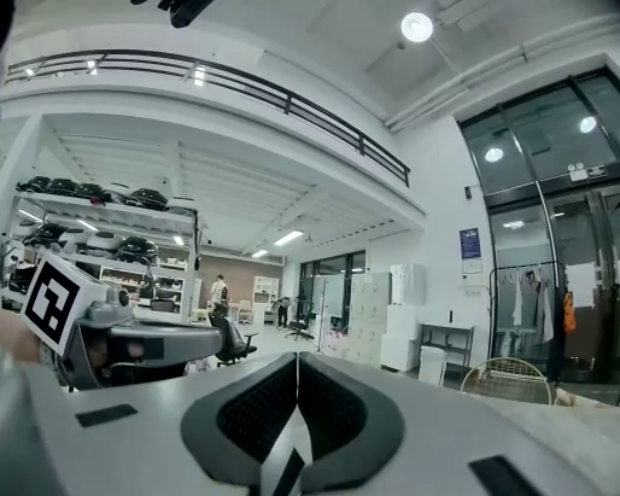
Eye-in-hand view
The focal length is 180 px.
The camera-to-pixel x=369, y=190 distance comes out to 2.26 metres.
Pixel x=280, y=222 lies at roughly 3.61 metres from the camera.
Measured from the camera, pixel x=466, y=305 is 2.10 metres away.
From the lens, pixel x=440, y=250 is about 2.64 metres away.
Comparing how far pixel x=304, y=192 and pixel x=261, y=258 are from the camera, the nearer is pixel x=304, y=192.
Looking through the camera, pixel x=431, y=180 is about 2.98 metres away.
